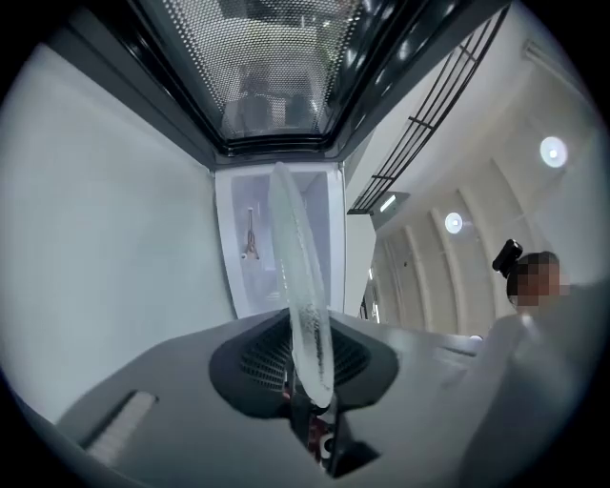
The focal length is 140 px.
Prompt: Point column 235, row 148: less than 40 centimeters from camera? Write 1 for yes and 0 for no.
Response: 1

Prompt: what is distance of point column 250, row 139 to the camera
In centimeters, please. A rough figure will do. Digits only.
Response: 18

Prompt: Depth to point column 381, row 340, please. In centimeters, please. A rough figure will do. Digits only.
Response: 6

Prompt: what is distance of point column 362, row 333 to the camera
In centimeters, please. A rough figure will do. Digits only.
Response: 7

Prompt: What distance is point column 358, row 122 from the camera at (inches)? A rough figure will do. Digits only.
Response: 5

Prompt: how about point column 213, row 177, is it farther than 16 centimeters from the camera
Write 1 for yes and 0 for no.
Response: 1

